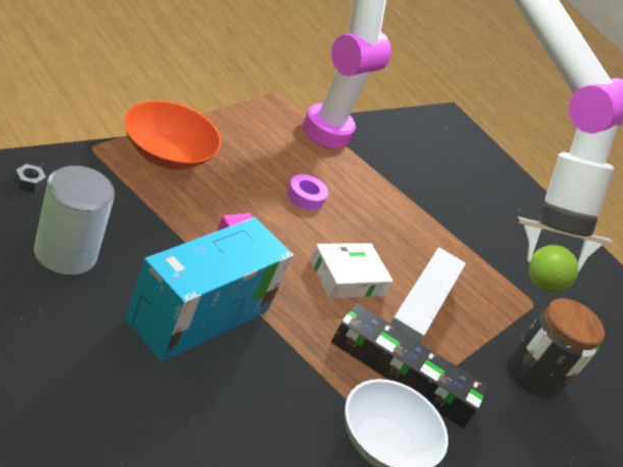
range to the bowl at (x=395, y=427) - 104.1 cm.
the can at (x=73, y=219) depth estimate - 98.3 cm.
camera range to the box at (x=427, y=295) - 117.4 cm.
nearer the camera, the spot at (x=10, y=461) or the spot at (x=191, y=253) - The spot at (x=10, y=461).
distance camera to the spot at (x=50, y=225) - 99.7 cm.
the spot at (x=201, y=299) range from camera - 96.1 cm.
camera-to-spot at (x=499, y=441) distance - 108.9 cm.
